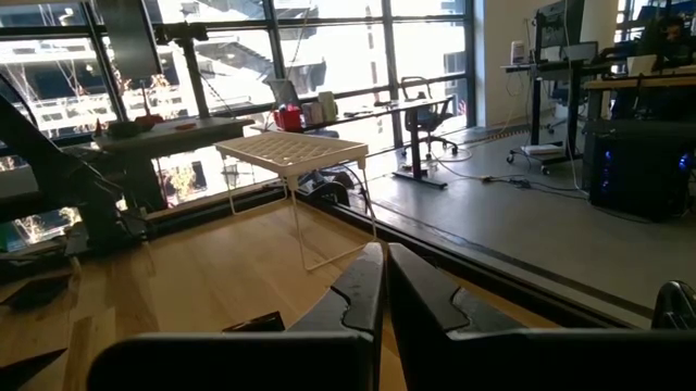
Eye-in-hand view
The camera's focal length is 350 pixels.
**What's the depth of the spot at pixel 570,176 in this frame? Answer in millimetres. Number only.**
3263

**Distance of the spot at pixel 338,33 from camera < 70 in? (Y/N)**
N

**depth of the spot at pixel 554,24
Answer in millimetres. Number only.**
3071

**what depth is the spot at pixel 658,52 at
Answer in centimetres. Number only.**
238.5

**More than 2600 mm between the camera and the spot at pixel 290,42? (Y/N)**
Y

